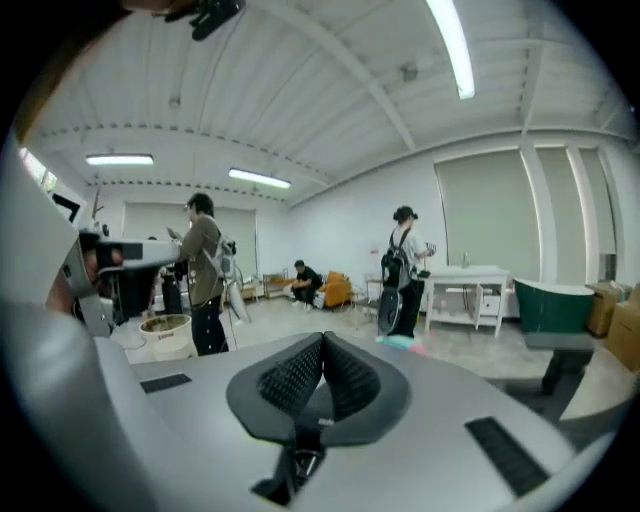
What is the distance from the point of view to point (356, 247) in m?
3.696

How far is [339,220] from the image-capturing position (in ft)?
13.151

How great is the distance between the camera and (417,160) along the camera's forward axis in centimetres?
247.1

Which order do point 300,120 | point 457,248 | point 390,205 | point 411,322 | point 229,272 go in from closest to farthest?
1. point 229,272
2. point 411,322
3. point 300,120
4. point 457,248
5. point 390,205

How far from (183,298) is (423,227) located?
237.70 inches

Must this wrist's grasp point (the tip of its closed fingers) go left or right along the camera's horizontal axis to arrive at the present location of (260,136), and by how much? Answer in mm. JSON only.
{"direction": "left", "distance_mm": 1035}

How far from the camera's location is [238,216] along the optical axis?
14.670ft

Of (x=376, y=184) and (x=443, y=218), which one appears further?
(x=376, y=184)

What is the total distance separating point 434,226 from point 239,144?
390.3 cm

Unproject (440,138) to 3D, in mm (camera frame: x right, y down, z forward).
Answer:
(2135, -2102, 1864)

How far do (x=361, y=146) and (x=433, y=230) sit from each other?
2149 millimetres

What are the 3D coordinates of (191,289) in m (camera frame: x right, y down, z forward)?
(-1.068, 0.277, 1.009)

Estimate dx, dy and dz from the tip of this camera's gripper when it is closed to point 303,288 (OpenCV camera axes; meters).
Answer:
(-0.457, 0.814, 3.839)

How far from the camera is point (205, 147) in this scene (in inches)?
72.11

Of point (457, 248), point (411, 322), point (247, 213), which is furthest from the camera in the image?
point (247, 213)

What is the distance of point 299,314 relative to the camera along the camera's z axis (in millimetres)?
3450

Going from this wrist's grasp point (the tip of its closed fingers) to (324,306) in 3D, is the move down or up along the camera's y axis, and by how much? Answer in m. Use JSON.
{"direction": "down", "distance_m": 1.246}

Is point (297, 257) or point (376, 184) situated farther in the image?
point (297, 257)

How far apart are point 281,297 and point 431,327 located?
4.304 metres

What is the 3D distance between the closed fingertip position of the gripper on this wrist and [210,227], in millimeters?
1389

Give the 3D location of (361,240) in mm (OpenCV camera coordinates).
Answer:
(982, -374, 3585)

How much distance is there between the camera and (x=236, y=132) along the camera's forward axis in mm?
1884

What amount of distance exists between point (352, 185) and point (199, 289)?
3.774 metres

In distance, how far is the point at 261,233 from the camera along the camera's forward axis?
16.271ft

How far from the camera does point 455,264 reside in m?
2.228

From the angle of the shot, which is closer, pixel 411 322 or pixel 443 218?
pixel 411 322

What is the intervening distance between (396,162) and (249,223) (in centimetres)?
456.9
